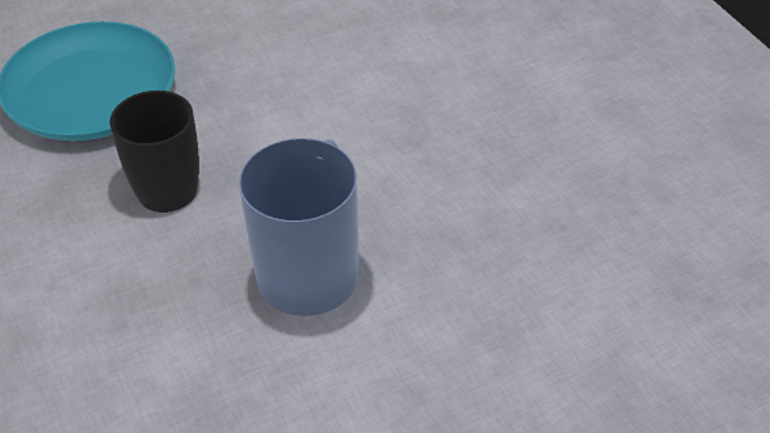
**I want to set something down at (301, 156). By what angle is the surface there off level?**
90 degrees

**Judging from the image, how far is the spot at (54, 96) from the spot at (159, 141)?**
5 inches

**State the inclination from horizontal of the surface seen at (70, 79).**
0 degrees

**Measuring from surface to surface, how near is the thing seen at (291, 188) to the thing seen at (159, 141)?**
3 inches

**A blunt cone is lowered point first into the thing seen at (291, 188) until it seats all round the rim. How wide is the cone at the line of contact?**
3 inches

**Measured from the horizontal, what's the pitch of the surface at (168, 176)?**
87 degrees

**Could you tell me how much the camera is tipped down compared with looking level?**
47 degrees

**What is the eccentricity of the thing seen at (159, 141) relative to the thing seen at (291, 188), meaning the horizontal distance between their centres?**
6 inches

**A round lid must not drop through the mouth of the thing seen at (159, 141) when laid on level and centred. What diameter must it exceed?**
2 inches

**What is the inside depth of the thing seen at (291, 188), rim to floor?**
4 inches

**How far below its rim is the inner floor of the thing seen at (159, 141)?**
3 inches

